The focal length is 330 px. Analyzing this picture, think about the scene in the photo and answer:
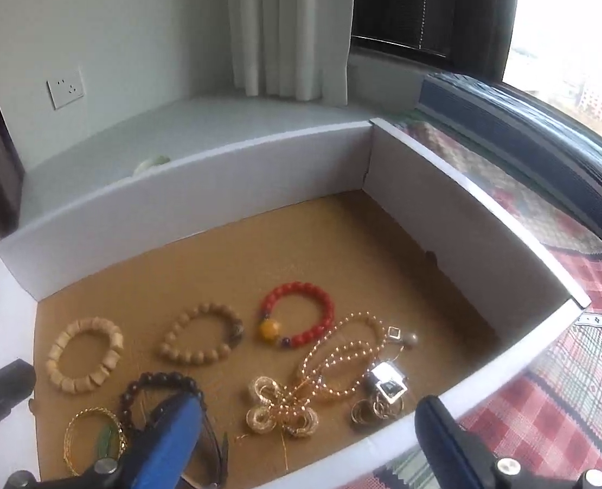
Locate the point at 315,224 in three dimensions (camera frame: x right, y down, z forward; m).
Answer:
(0.017, -0.023, 0.384)

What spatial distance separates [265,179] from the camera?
370 mm

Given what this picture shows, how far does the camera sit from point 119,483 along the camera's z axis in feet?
0.189

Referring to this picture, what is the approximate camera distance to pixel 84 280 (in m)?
0.329

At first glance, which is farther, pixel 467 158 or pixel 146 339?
pixel 467 158

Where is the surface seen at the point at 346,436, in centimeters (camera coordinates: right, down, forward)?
(3.3, 13.8, 21.2)

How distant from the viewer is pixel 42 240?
0.903 feet

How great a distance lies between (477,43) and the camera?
54.8cm

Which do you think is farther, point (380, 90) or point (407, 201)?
point (380, 90)

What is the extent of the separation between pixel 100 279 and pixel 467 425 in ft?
1.298

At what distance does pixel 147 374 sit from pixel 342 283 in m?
0.198

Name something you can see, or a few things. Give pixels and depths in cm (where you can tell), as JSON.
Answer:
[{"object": "dark bead bracelet", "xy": [158, 389]}, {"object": "watch", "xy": [209, 452], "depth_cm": 20.1}, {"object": "gold bead necklace", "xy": [328, 365]}, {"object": "tan bead bracelet", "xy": [202, 335]}, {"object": "white cardboard box", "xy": [182, 170], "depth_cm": 31.7}, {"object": "pale wooden bracelet", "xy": [85, 347]}]

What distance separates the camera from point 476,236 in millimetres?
276

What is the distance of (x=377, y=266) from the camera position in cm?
33.7

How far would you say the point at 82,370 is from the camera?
0.246 m

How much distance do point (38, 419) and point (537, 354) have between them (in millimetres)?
406

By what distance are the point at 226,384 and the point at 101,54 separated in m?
0.837

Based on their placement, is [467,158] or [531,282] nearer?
[531,282]
